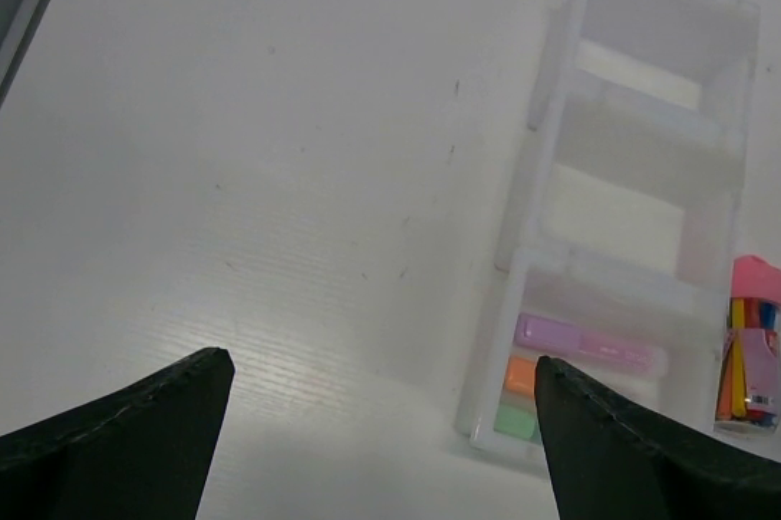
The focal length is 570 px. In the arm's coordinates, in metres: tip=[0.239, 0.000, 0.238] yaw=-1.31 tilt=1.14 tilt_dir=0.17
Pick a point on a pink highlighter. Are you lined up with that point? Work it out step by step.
Pink highlighter: at (540, 333)
Going straight down, the gripper lands at: (324, 411)
Offset right in the image ~ 0.142 m
Offset up in the image ~ 0.053 m
Image right, in the arm's axes = (cos(yaw), sin(yaw)) = (cos(-1.31), sin(-1.31)) = (0.258, -0.966)
Image up, in the arm's axes = (-sin(yaw), cos(yaw)) = (0.966, 0.258)
Move = offset right * image right + offset up * image up = 0.142 * (0.258, -0.966) + 0.053 * (0.966, 0.258) = (0.088, -0.123) m
New position = tip + move = (0.239, 0.000) + (0.088, -0.123) = (0.327, -0.123) m
Length of the move = sqrt(0.088**2 + (-0.123)**2) = 0.151 m
Lined up (within 0.02 m)? 0.151 >= 0.02, so no
